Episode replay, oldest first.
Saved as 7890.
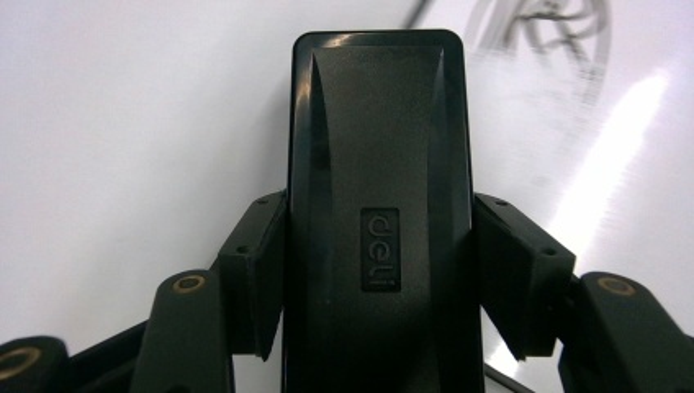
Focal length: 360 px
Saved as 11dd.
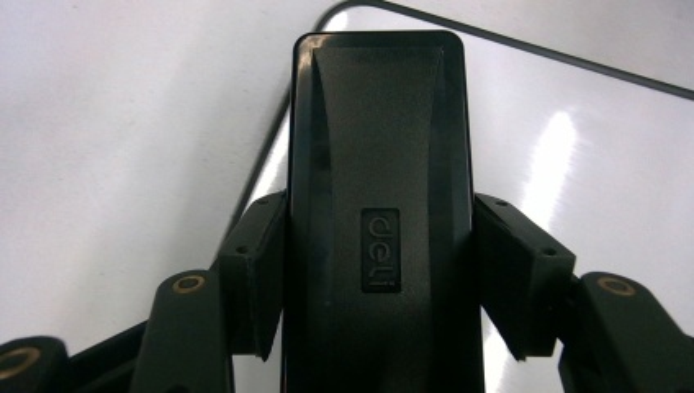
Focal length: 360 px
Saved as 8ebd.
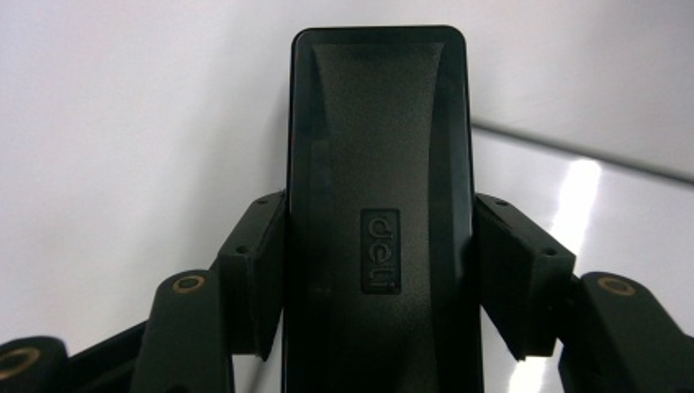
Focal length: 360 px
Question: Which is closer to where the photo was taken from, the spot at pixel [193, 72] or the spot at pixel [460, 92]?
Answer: spot at pixel [460, 92]

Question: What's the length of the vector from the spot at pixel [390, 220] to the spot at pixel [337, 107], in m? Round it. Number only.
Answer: 0.03

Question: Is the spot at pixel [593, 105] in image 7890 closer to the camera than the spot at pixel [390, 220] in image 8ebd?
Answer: No

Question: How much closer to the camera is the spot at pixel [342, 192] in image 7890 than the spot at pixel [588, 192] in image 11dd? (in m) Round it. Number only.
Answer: 0.04

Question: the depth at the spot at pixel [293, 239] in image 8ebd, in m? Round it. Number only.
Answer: 0.08

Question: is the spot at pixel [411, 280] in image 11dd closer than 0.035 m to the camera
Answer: No

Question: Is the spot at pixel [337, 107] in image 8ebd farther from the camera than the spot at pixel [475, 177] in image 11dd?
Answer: No

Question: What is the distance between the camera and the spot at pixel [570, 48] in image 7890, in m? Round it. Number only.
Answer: 0.13

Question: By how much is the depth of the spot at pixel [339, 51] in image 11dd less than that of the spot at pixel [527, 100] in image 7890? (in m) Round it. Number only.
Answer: 0.04

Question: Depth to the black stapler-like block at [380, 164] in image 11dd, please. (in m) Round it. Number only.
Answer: 0.08

